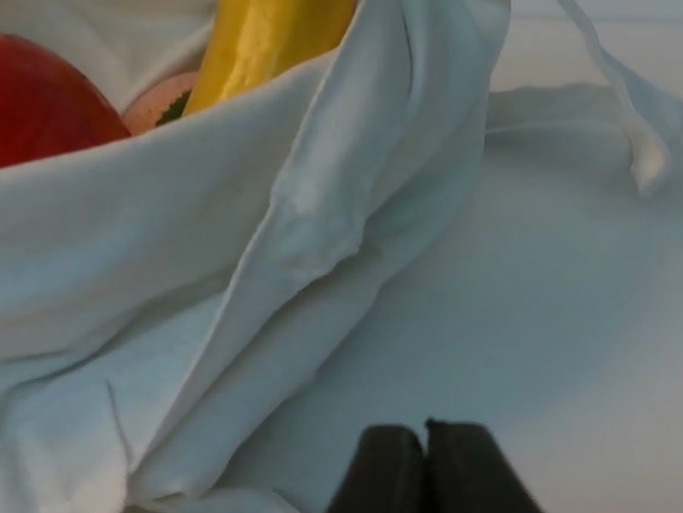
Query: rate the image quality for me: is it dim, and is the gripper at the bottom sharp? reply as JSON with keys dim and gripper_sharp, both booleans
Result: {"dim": true, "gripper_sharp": false}
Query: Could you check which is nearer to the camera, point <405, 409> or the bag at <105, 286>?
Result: the bag at <105, 286>
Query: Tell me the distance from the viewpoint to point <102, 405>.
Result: 27.3 centimetres
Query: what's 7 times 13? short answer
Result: 91
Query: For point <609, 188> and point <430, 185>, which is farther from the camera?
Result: point <609, 188>
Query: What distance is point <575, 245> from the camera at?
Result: 41.8 centimetres
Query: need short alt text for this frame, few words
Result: Pale cloth bag holding colorful produce-like items
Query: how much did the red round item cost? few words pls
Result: can't tell from a photo
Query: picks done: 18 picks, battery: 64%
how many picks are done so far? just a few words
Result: 18 picks
